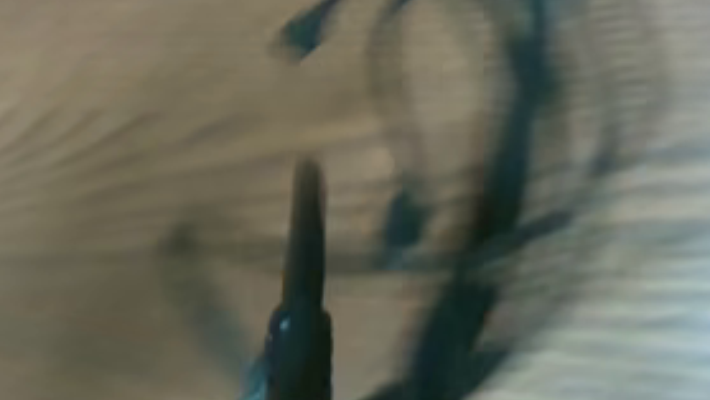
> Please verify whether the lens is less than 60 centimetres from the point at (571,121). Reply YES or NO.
YES
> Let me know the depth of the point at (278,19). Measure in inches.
The camera is 14.0 inches from the point at (278,19).
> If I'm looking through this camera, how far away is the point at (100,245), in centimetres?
The camera is 37.0 centimetres from the point at (100,245).
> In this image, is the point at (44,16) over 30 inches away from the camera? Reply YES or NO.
NO
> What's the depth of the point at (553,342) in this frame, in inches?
Around 10.6 inches.
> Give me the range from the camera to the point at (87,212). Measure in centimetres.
The camera is 37.9 centimetres from the point at (87,212).
